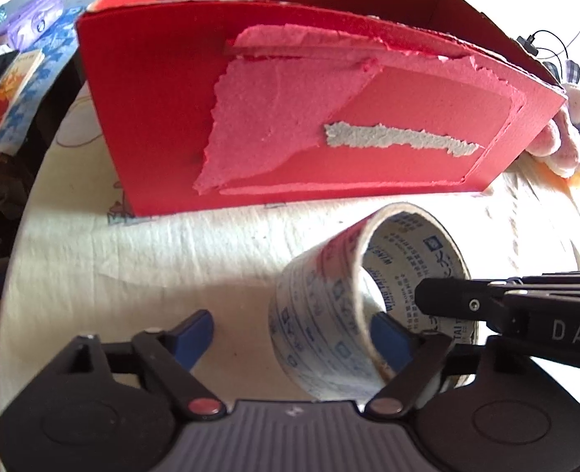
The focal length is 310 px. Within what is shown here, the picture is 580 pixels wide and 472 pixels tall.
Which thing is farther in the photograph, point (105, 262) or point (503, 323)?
point (105, 262)

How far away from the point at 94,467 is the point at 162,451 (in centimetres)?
1.4

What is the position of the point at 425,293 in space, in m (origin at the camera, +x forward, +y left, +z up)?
(0.124, -0.059, -0.025)

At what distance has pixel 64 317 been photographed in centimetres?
13.9

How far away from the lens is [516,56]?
0.17 meters

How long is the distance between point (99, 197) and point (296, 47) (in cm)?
15.8

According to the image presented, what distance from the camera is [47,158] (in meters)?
0.19

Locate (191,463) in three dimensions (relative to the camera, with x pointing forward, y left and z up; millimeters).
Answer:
(40, 17, -39)

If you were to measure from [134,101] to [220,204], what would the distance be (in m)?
0.09

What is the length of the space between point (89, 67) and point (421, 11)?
326 millimetres

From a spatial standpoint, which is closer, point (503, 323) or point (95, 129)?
point (503, 323)

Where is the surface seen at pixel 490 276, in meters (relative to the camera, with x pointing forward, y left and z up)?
(0.204, -0.156, -0.031)

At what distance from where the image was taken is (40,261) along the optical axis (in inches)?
5.89

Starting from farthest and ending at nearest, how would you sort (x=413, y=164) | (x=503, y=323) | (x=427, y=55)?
(x=413, y=164)
(x=427, y=55)
(x=503, y=323)

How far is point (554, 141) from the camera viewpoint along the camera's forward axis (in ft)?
0.63

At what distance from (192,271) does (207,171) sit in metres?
0.06

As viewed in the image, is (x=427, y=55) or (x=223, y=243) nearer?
(x=427, y=55)

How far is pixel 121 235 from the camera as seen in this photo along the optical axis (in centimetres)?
16.9

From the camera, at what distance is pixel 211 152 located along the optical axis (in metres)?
0.14

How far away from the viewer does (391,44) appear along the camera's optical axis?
10.4 cm

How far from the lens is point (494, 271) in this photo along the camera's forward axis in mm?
207

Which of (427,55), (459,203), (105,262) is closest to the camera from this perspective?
(427,55)

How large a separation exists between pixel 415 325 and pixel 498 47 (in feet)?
0.81
